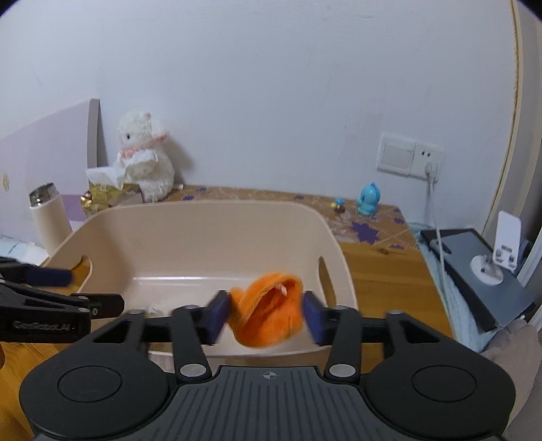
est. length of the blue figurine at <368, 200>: 0.075 m
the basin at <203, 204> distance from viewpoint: 0.301 m
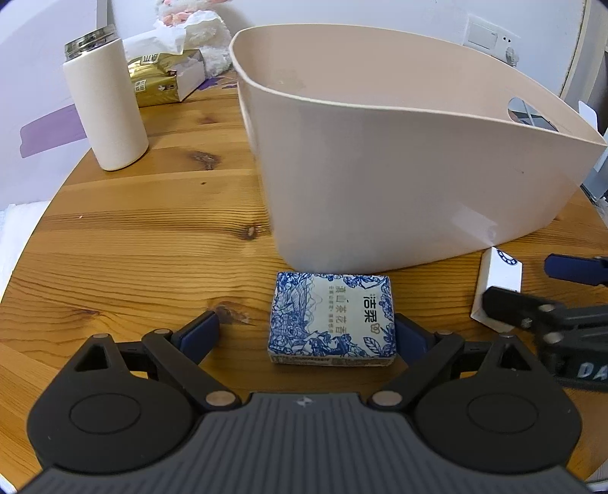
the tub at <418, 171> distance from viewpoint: 0.098 m
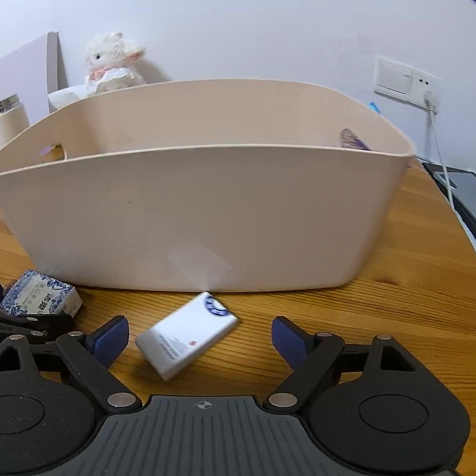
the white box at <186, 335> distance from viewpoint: 0.163 m
